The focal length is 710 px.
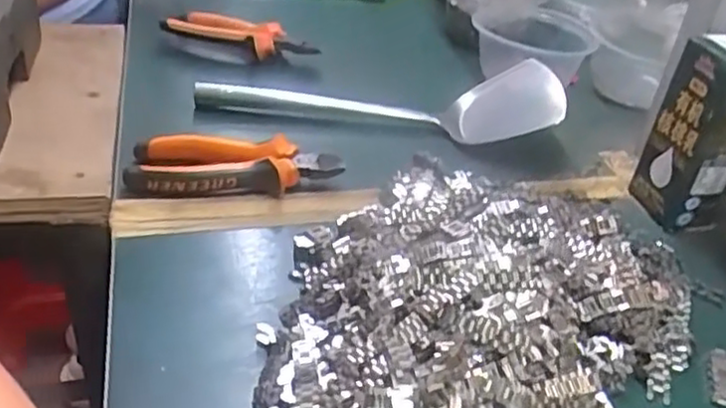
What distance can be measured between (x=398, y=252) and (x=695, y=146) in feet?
0.77

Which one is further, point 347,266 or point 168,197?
point 168,197

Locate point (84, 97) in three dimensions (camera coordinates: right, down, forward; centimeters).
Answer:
(-25.1, -9.6, 64.3)

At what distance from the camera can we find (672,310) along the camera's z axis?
449mm

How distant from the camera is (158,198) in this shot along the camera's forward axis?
0.50 meters

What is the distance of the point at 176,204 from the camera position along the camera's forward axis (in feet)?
1.63

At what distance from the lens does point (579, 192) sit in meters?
0.56

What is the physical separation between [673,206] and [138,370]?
0.39 m

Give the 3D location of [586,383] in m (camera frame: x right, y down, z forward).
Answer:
(0.119, 0.096, 0.380)

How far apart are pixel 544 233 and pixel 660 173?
0.15 metres

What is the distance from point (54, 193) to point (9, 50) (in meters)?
0.15

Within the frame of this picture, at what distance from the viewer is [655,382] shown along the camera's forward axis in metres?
0.41

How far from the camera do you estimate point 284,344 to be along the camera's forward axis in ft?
1.26

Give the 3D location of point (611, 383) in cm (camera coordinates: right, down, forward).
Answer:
(13.8, 10.0, 39.8)

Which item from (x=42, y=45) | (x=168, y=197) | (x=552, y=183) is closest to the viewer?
(x=168, y=197)

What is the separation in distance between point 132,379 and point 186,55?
0.40 meters

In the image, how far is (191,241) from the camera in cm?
47.1

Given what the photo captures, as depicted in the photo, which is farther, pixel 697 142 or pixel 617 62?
pixel 617 62

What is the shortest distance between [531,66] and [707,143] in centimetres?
19.1

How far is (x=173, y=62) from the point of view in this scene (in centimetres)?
68.7

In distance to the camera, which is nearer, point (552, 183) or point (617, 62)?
point (552, 183)

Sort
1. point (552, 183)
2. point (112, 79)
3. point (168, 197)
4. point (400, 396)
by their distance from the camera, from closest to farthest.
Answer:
point (400, 396) → point (168, 197) → point (552, 183) → point (112, 79)

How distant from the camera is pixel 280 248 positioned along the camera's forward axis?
1.551 ft
